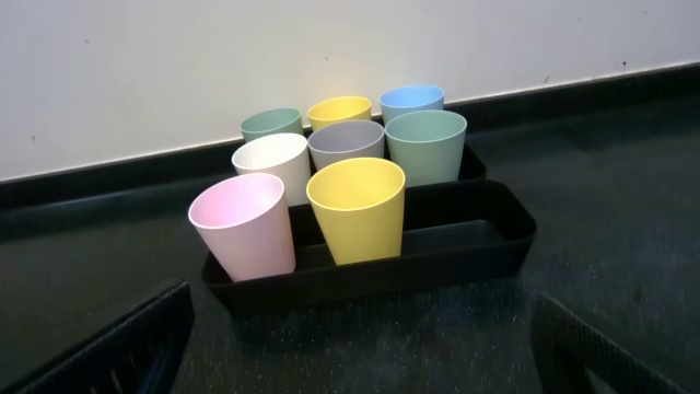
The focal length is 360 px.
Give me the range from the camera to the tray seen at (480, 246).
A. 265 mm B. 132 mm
A
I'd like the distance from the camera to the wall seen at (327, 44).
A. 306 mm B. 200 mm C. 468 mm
C
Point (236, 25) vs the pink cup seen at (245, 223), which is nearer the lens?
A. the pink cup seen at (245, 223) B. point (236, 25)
A
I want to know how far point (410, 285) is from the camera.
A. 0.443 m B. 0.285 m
B
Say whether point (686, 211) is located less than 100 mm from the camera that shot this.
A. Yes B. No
B
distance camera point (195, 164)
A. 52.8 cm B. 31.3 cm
A
